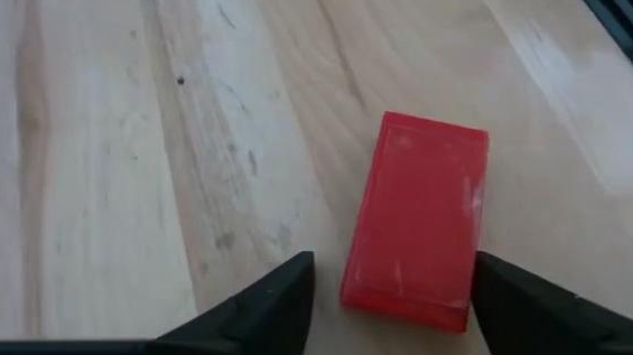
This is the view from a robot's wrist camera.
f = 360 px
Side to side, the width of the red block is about 0.032m.
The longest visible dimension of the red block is 0.058m.
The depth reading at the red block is 0.095m.
